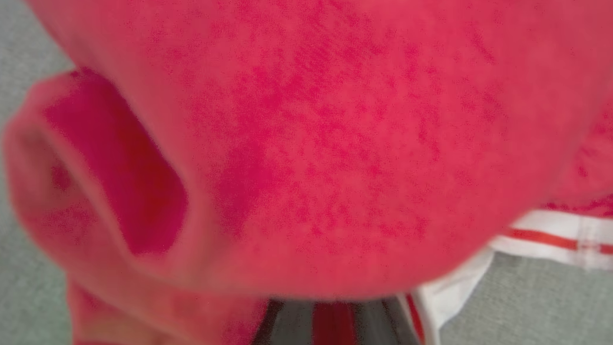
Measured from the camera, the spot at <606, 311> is 117 mm away.
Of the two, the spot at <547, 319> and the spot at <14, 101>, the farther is the spot at <14, 101>.
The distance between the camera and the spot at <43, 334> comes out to 118 mm.
